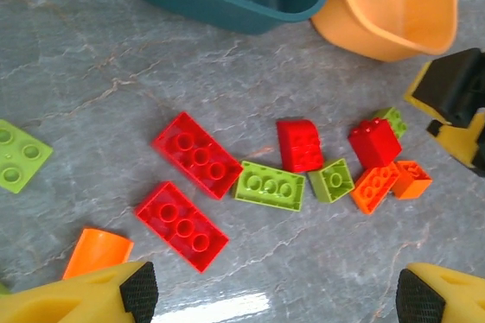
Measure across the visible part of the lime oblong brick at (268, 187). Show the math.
True span ≈ 3.3 cm
Edge pixels: (265, 206), (273, 168)
Span in the image = √((273 - 265)² + (206 - 168)²) = 39 px
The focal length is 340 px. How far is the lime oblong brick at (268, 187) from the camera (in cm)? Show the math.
Depth = focal length × true span / span in the image = 340 × 3.3 / 39 = 28.8 cm
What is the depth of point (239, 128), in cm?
28.9
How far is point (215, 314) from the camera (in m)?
0.267
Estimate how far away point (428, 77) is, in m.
0.282
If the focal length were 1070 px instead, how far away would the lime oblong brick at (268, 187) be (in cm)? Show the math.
Depth = focal length × true span / span in the image = 1070 × 3.3 / 39 = 90.5 cm
